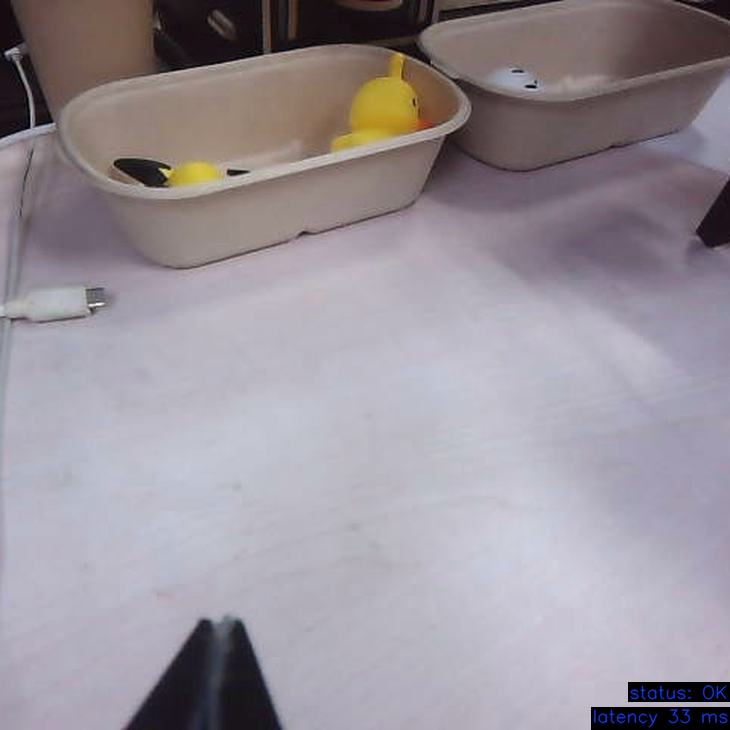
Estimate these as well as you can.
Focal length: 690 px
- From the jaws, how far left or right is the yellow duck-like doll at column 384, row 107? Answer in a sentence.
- I need to move sideways to line up with the yellow duck-like doll at column 384, row 107, and the move is 0.05m right.
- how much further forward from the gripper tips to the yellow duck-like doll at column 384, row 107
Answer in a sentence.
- The remaining forward travel before the fingers are even with the yellow duck-like doll at column 384, row 107 is 0.29m.
